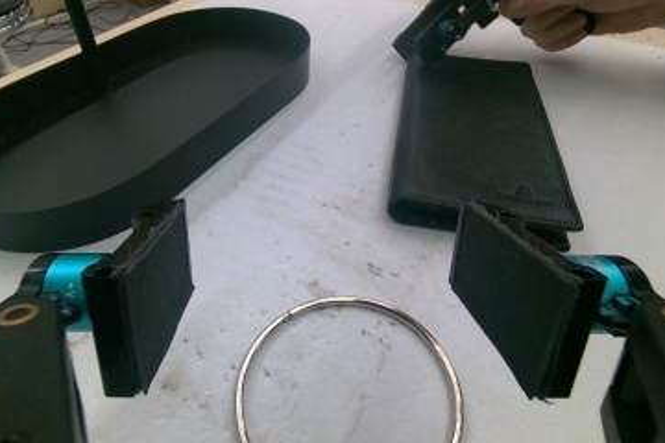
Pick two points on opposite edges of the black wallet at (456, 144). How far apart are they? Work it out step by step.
Physical size ≈ 9.6 cm
Endpoints: (398, 136), (561, 159)
Size in the image = sqrt((561 - 398)^2 + (159 - 136)^2) = 165 px
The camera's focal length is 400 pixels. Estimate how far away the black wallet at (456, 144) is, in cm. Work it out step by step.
Depth = focal length * physical size / size in the image = 400 * 9.6 / 165 = 23.3 cm
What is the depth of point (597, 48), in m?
0.379
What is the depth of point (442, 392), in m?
0.156
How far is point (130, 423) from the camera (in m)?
0.149
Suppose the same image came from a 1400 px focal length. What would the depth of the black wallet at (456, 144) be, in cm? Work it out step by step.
Depth = focal length * physical size / size in the image = 1400 * 9.6 / 165 = 81.5 cm
